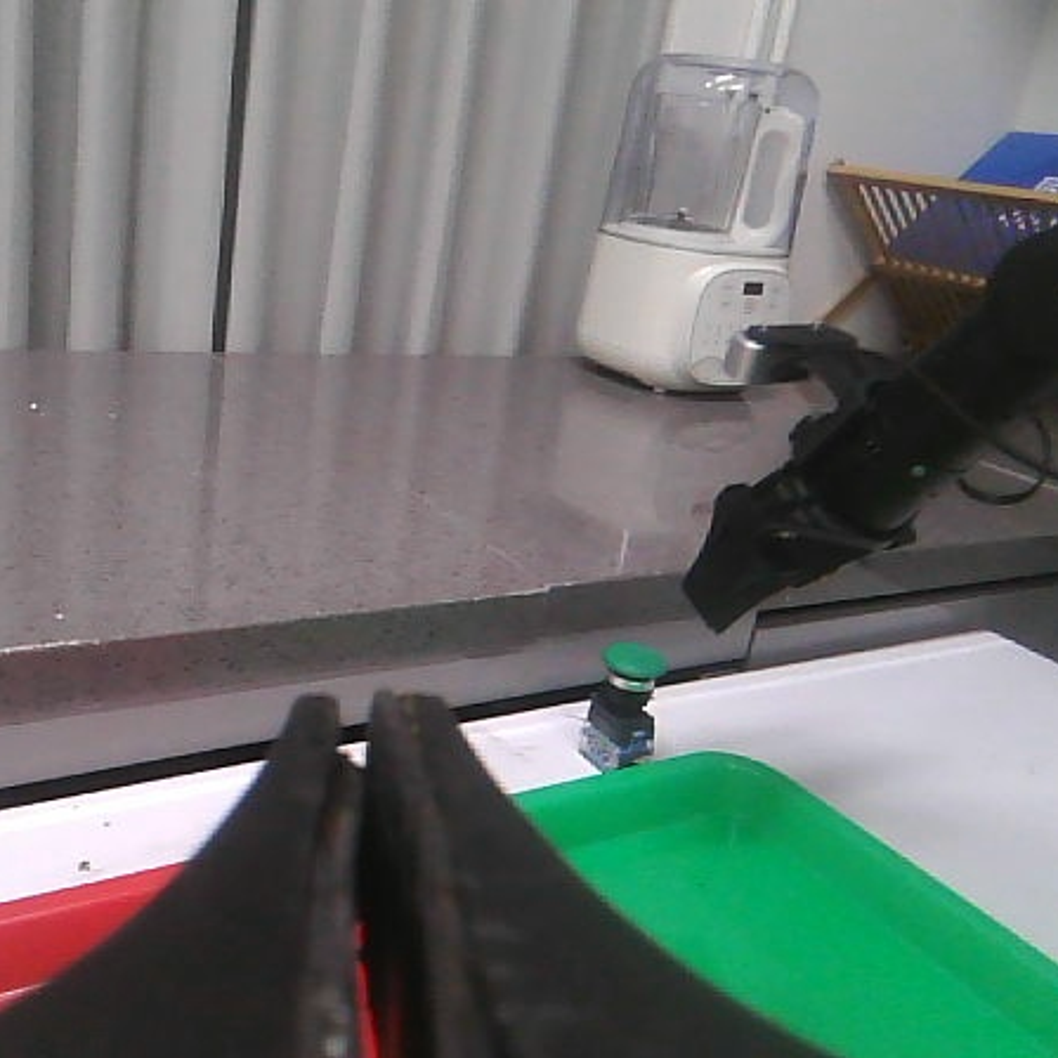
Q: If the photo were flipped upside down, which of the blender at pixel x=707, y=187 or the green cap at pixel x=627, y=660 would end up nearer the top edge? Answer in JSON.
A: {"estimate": "the green cap"}
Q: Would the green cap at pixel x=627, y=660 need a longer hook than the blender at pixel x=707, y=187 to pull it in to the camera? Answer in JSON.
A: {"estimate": "no"}
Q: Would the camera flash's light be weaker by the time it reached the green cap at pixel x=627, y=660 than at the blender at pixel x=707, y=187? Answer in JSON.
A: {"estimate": "no"}
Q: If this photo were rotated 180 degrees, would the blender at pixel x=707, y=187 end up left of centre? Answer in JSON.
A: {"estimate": "yes"}
